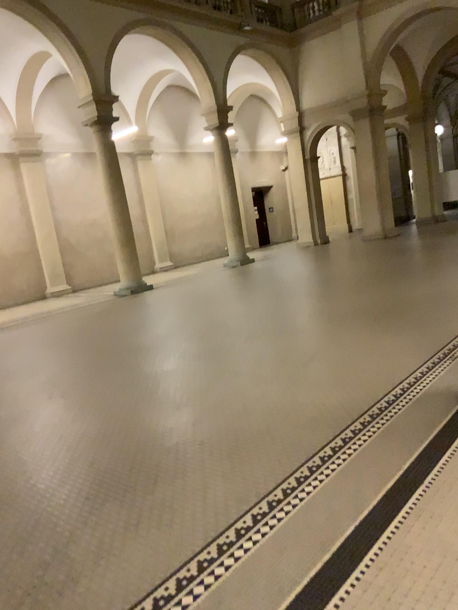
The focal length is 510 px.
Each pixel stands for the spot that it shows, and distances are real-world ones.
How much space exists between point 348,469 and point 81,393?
2974mm

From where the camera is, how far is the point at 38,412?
4535 millimetres

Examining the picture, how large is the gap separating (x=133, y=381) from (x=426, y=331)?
2898 mm

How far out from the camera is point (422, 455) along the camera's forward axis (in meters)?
2.71

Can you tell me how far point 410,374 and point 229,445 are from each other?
160cm

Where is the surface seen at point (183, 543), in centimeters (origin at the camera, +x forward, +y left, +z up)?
(231, 20, -112)

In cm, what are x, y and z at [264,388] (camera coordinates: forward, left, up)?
(422, -31, -75)

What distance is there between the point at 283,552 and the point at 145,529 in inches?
28.7

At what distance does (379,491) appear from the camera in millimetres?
2473

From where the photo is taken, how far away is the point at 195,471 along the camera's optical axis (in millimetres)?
2982

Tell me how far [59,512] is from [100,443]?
34.3 inches

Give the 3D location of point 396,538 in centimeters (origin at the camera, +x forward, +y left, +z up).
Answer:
(211, -70, -100)

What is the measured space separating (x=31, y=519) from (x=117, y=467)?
61 centimetres

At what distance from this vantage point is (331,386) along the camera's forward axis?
405cm

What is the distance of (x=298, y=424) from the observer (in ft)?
11.2

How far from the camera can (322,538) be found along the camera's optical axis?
2182 millimetres

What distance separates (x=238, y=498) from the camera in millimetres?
2613

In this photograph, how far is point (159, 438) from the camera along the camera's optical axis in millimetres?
3553
